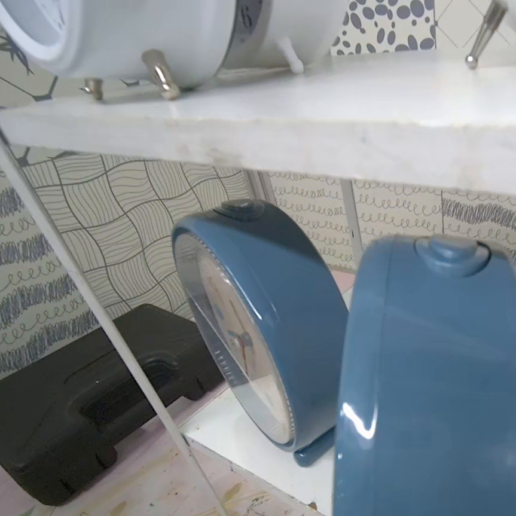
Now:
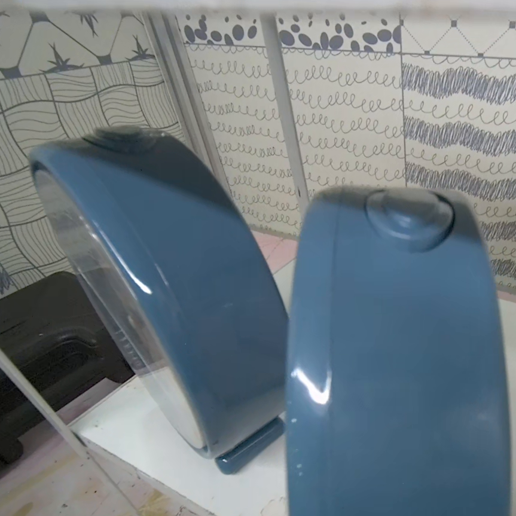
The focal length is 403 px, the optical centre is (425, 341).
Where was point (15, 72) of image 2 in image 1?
hidden
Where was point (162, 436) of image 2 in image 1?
[250, 437]
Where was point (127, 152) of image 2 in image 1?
[245, 219]
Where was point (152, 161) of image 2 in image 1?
[263, 226]
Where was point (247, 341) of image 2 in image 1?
[328, 357]
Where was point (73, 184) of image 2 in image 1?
[216, 246]
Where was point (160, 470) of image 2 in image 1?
[250, 464]
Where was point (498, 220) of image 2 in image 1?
out of view
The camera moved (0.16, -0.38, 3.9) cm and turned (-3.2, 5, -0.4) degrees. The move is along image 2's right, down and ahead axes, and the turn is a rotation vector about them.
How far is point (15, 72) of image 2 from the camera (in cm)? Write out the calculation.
In image 1: hidden, so can't triangulate
Depth by eye ≈ 47.8 cm
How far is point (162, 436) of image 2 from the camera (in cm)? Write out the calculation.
In image 1: (250, 437)
Lens distortion: small, but non-square pixels can throw off triangulation
Depth by eye ≈ 20.1 cm
